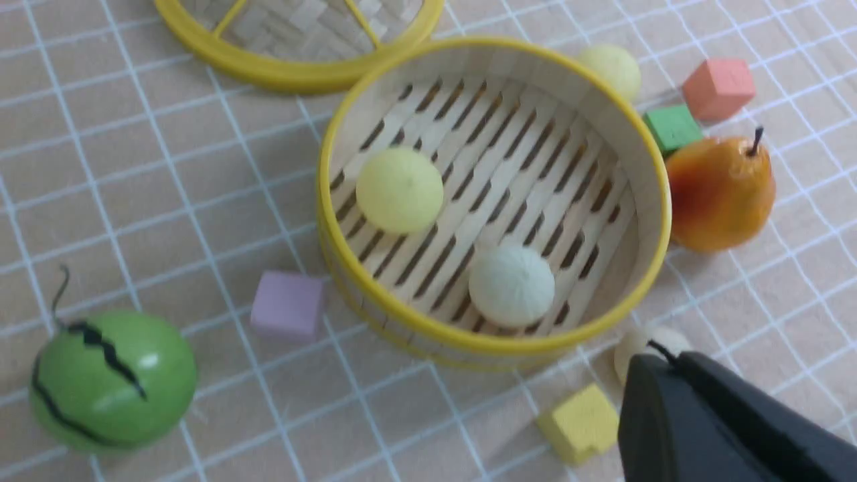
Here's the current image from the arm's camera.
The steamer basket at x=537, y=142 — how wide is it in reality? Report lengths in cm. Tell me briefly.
The width across the steamer basket at x=537, y=142 works out to 22 cm.

